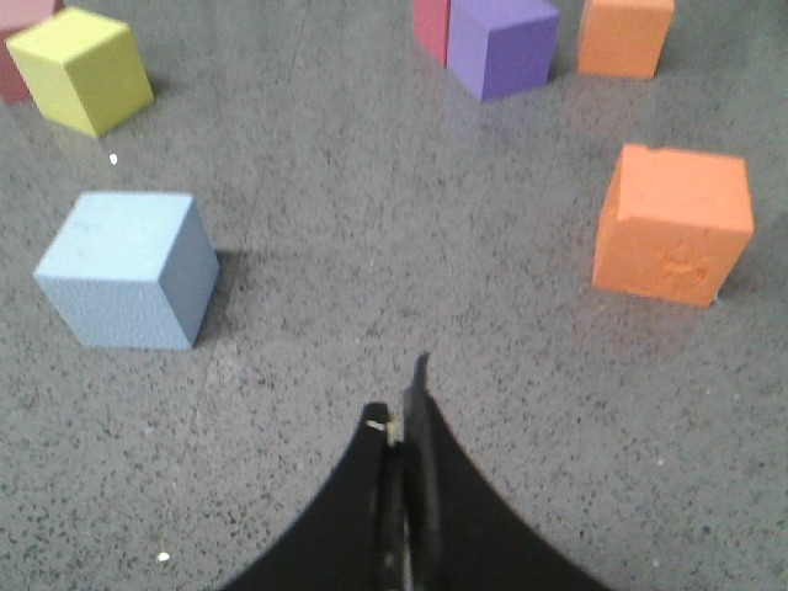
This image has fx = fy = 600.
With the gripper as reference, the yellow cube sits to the left.
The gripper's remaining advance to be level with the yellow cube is 338 millimeters.
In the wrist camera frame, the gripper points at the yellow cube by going up.
